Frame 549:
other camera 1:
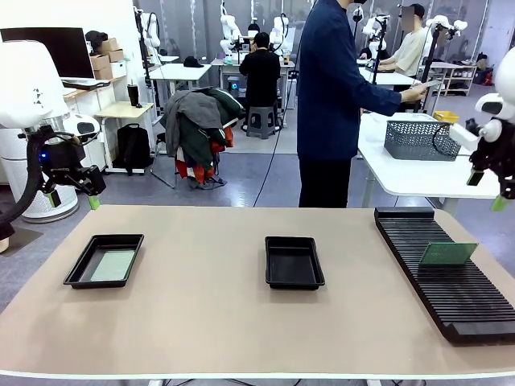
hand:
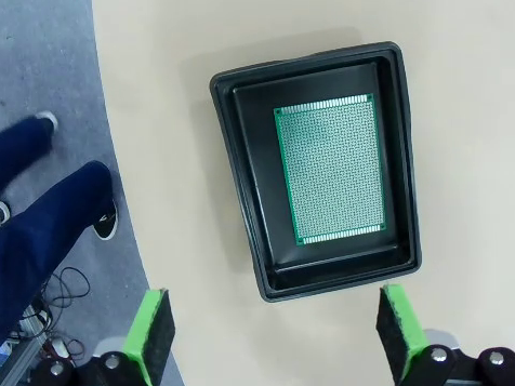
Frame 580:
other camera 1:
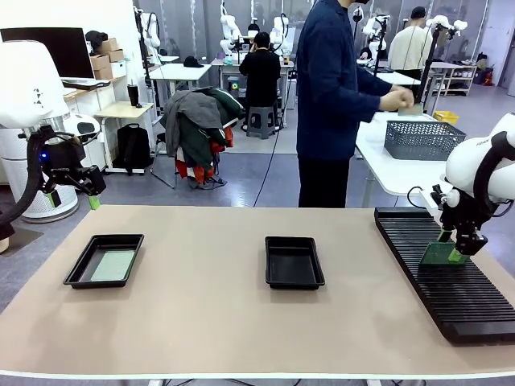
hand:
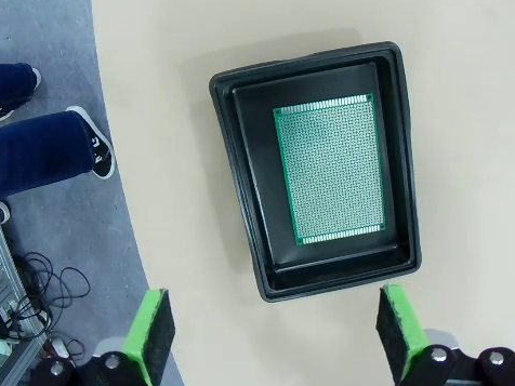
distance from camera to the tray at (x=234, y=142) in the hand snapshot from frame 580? 27.7 centimetres.
